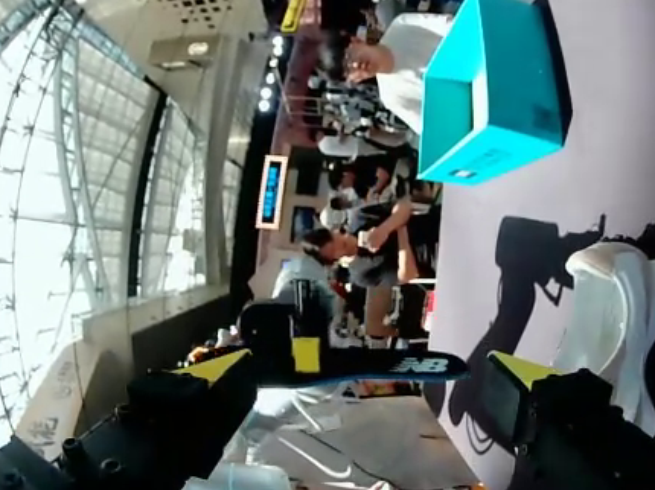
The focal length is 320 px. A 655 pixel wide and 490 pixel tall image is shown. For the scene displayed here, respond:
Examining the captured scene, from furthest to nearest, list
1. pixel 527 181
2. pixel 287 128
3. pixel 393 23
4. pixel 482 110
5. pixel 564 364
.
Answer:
1. pixel 287 128
2. pixel 393 23
3. pixel 482 110
4. pixel 527 181
5. pixel 564 364

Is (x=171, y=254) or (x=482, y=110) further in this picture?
(x=171, y=254)

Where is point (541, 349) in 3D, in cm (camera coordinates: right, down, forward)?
(32.4, 16.5, 39.5)

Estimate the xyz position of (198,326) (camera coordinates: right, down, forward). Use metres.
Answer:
(-2.868, 1.771, 6.520)

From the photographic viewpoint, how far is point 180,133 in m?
5.808

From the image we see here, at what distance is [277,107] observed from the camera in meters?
6.425

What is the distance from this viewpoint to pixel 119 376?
4108 millimetres

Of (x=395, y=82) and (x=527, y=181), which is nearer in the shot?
(x=527, y=181)

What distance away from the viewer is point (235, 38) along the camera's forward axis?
5.300 meters

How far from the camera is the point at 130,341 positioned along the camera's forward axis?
4610mm

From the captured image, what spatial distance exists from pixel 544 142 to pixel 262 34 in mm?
6754

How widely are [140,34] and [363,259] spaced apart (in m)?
5.916

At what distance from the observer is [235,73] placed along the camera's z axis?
19.086 ft

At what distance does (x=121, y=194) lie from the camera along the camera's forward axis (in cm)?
483.9

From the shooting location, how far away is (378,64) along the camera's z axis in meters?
1.109

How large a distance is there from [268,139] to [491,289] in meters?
6.857

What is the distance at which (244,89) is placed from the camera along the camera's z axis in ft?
20.058

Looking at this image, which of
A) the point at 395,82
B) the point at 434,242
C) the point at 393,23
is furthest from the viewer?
the point at 434,242

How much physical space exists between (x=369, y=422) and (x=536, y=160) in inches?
38.38

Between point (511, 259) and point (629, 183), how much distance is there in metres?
0.302

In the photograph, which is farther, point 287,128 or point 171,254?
point 287,128

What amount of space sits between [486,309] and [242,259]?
7.222 m

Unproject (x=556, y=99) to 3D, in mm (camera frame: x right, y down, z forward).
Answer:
(351, -232, 369)
